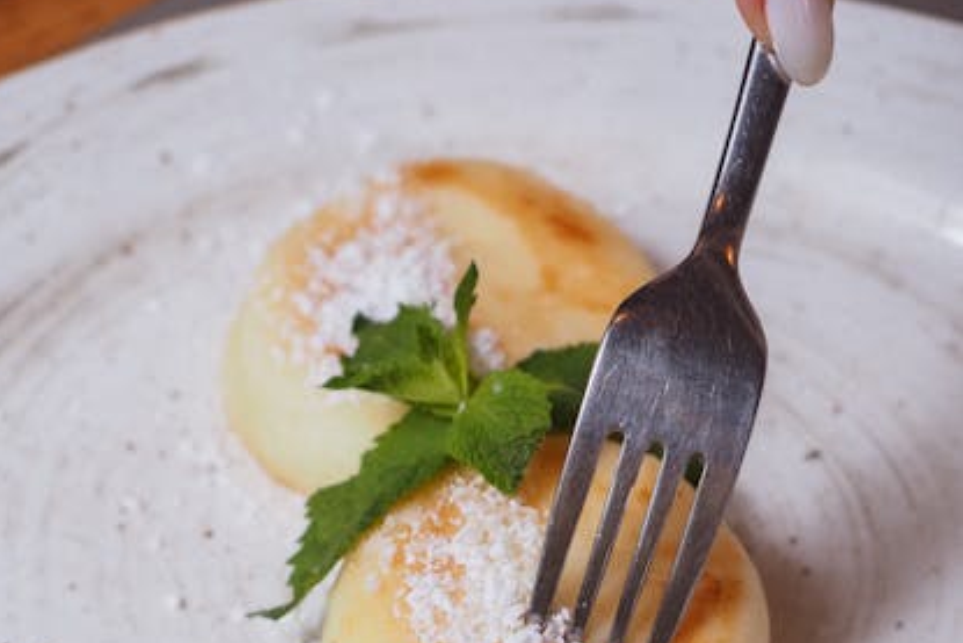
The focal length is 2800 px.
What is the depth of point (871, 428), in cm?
49.2
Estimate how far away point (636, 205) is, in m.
0.54
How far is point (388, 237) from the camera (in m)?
0.49
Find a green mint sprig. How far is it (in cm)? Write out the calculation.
Pixel: (435, 423)
Opposite edges: (263, 609), (583, 344)
Size in the image = √((583 − 263)² + (609 − 344)²) = 415 px
Real size ≈ 6.7 cm
Depth = focal length × real size / size in the image = 2800 × 6.7 / 415 = 45.2 cm
